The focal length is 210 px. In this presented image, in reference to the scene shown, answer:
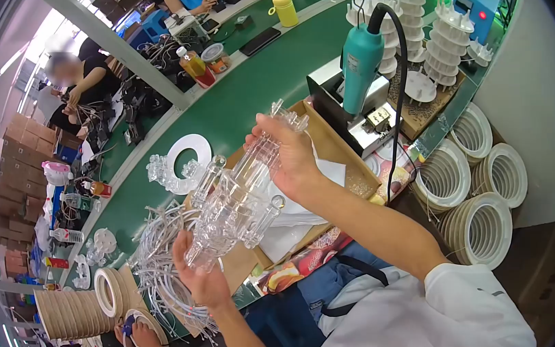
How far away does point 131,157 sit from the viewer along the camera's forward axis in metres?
0.698

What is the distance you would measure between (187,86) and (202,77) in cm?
10.9

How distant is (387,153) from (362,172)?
8.8 cm

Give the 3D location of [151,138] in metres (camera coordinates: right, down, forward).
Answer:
(-0.473, -0.133, 0.685)

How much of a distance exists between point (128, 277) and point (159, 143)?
534 millimetres

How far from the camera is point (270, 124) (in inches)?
10.20

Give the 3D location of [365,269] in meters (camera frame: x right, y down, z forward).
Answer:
(0.214, 0.231, 0.438)

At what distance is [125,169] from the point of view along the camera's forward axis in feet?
2.272

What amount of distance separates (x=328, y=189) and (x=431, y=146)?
379 millimetres

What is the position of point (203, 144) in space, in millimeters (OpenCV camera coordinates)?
(-223, -87, 602)

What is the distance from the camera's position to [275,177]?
0.295m

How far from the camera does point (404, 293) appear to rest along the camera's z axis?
12.59 inches

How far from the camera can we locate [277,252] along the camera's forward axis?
0.442 m

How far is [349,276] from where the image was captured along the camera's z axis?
1.711 ft

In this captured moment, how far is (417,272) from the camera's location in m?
0.239

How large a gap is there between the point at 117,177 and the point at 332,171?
83.8 centimetres

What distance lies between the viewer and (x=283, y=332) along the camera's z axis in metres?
0.872

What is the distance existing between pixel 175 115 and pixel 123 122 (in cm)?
43.3
